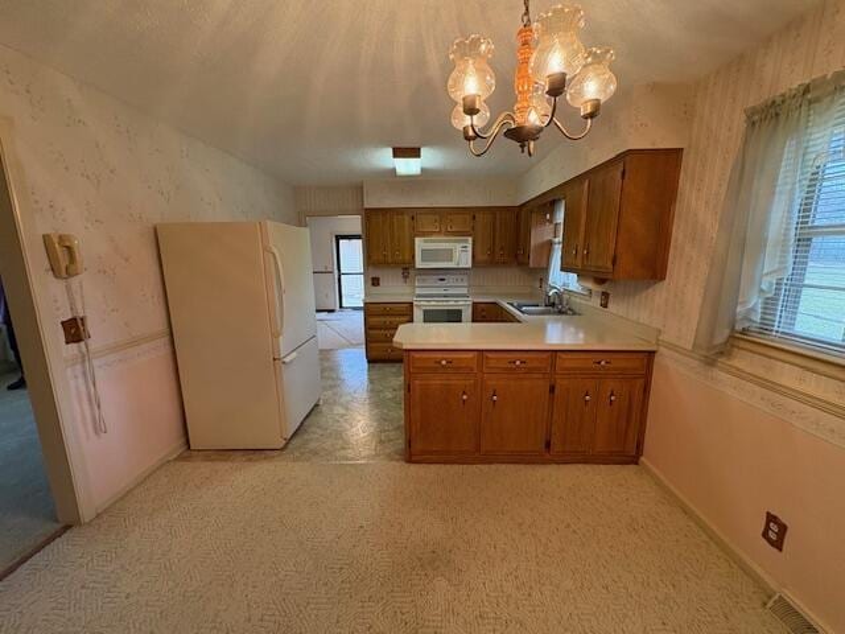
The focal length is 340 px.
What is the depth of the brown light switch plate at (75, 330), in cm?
186.0
